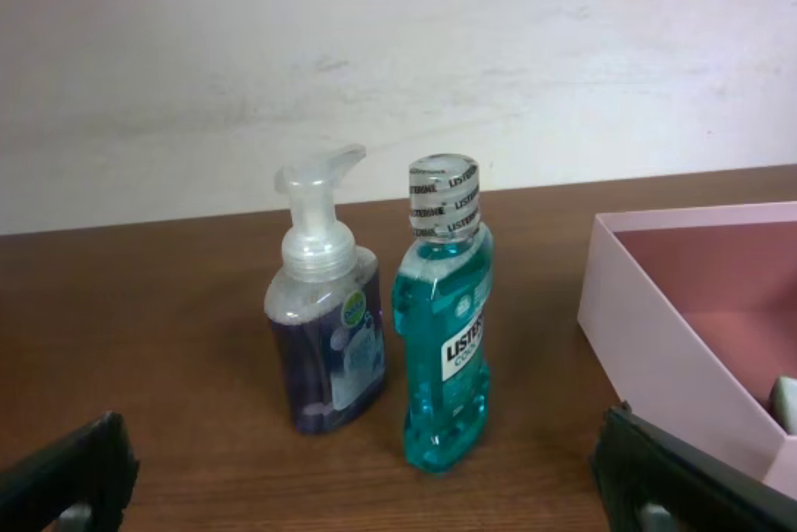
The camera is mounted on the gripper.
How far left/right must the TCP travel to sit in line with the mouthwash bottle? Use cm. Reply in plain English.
3.6 cm right to line up with the mouthwash bottle.
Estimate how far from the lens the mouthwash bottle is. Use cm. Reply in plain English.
21.7 cm, roughly.
